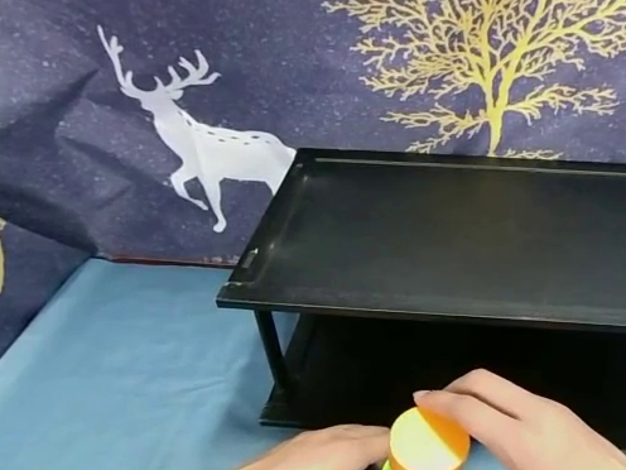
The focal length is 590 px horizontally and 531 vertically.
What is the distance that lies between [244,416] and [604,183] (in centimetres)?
41.6

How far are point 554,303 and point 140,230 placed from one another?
0.51 m

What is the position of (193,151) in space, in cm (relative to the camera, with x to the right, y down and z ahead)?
(-11.8, -9.5, 65.3)

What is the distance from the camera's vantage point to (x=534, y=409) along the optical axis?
34.1cm

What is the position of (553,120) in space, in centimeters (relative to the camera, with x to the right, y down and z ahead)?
(21.7, -11.8, 50.9)

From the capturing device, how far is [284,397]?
57.8cm

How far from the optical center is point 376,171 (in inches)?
22.32

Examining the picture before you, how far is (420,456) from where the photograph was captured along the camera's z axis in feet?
1.24

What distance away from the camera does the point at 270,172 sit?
0.65 meters

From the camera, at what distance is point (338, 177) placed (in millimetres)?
563

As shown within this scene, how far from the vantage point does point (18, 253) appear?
0.62 metres

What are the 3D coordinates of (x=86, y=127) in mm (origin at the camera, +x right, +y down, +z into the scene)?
(-215, -118, 650)

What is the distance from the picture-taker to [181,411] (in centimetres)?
58.9

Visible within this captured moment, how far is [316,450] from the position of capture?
0.44 meters
